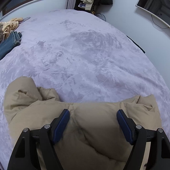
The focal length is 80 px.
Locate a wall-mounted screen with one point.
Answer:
[167, 15]

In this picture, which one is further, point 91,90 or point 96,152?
point 91,90

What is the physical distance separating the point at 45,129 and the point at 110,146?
0.092 m

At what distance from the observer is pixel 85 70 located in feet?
0.825

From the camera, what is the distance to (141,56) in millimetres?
329

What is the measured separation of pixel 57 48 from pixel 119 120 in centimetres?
31.1

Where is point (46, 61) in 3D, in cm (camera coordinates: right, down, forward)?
(-13.4, -8.0, 24.7)

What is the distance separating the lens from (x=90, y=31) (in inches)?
15.24

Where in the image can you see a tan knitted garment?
(3, 29)

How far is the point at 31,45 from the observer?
0.290 metres

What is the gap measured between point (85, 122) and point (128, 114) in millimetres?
85

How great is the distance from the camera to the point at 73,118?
4.80 inches

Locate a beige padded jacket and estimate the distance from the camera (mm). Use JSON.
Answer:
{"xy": [92, 125], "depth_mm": 112}

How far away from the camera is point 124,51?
0.320m

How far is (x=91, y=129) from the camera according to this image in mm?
108

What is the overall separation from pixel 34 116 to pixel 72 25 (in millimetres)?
570

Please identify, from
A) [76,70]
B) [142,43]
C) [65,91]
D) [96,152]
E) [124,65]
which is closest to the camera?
[96,152]

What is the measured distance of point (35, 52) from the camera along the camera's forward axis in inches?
10.49

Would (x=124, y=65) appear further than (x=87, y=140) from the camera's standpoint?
Yes

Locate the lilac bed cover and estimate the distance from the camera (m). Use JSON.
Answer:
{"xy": [85, 58], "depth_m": 0.279}

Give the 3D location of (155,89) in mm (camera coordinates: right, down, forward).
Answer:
(286, 13, 236)
